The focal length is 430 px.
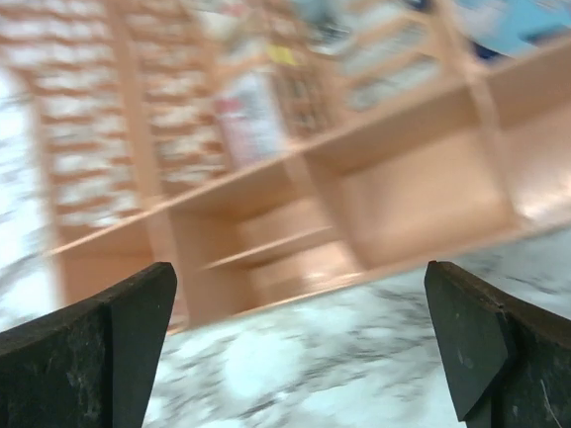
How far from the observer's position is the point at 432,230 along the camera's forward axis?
0.240m

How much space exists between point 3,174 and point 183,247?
0.952 feet

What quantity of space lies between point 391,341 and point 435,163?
0.352 ft

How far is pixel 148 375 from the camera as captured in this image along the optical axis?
127mm

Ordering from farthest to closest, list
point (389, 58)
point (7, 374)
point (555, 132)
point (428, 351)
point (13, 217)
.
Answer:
point (13, 217)
point (389, 58)
point (428, 351)
point (555, 132)
point (7, 374)

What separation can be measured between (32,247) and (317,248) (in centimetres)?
27.5

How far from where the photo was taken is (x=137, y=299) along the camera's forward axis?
11.9cm

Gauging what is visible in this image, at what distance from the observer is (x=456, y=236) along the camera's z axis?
233 millimetres

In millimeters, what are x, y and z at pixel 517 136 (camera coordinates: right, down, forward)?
(126, -42, 223)

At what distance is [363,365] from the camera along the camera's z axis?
0.831 ft

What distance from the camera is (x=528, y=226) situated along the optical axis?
21.5cm

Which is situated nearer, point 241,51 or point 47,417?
point 47,417

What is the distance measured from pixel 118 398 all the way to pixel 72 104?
0.792ft

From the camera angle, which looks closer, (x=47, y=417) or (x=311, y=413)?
(x=47, y=417)

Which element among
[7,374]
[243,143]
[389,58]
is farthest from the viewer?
[243,143]

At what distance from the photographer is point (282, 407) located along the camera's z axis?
0.275 m

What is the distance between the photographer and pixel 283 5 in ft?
0.929

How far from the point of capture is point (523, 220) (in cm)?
21.8

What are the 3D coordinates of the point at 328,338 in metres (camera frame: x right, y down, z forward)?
(0.027, 0.078, 0.265)

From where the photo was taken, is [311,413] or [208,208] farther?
[311,413]

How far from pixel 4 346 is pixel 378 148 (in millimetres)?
188

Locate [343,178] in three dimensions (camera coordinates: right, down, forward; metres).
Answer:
(0.037, -0.022, 0.264)

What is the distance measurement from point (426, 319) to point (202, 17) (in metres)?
0.260
